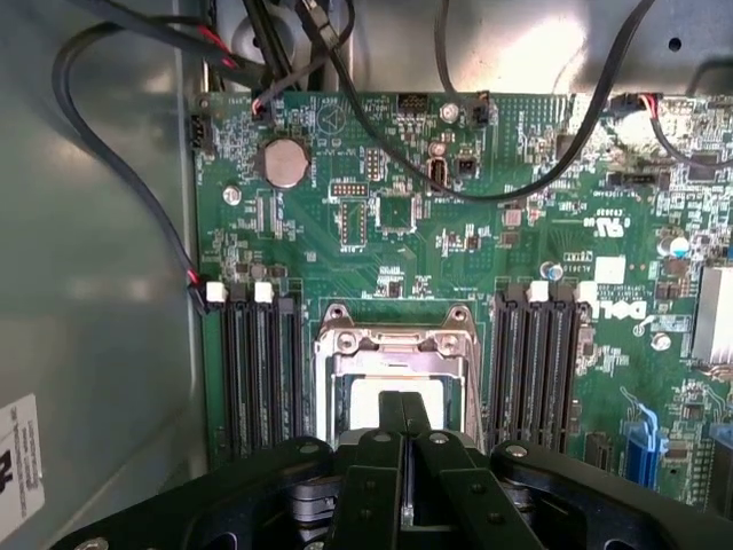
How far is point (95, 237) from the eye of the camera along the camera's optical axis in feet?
0.44

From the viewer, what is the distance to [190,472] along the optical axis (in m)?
0.21

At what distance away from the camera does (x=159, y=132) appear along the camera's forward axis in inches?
6.74

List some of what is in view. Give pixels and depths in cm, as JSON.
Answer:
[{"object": "cpu", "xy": [364, 407], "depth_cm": 20.5}]

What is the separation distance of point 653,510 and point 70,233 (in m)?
0.15

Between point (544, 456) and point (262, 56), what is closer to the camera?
point (544, 456)

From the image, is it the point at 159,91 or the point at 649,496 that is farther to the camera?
the point at 159,91

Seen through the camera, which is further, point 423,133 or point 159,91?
point 423,133

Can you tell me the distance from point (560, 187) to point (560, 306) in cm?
5.2

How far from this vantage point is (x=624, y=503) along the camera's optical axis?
3.20 inches

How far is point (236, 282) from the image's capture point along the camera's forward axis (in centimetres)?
18.9

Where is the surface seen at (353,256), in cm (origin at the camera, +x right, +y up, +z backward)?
(-0.6, 1.1, -20.3)

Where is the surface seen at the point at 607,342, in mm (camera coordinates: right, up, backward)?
(111, -28, -206)

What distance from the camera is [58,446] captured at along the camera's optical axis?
0.12m

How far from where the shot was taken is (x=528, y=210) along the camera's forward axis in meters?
0.20

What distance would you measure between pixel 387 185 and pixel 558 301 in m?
0.09

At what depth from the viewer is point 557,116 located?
191 millimetres

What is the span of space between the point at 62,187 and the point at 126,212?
0.105 feet
